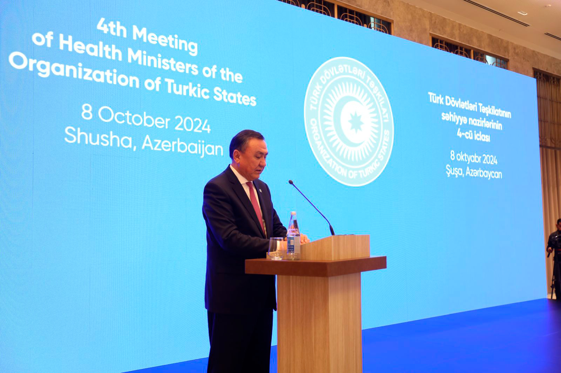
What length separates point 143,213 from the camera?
394 centimetres

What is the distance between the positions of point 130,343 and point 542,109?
31.6 ft

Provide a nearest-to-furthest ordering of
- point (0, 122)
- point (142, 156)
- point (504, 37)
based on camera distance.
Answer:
1. point (0, 122)
2. point (142, 156)
3. point (504, 37)

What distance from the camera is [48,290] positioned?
11.3 ft

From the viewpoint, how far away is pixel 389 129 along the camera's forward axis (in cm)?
584

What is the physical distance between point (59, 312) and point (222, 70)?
7.52ft

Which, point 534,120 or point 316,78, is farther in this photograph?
point 534,120

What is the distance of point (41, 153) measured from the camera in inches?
137

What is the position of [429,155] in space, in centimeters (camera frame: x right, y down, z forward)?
(180, -38, 634)

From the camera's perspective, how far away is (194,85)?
4281mm

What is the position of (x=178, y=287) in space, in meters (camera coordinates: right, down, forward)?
(-0.80, 0.79, 4.10)

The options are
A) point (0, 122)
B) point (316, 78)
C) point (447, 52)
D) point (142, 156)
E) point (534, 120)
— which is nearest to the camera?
point (0, 122)

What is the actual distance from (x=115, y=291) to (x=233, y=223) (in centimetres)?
170

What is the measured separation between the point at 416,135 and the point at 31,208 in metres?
4.32

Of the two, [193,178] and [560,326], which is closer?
[193,178]

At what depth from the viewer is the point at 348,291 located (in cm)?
233

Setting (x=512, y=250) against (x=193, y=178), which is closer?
(x=193, y=178)

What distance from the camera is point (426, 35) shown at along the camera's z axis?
8133 mm

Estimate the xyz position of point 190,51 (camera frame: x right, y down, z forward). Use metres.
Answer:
(-0.73, -1.10, 4.28)

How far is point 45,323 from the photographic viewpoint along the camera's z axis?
3.42 metres

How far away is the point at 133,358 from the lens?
149 inches

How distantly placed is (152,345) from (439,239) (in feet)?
12.5

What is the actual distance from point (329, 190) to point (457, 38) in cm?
499
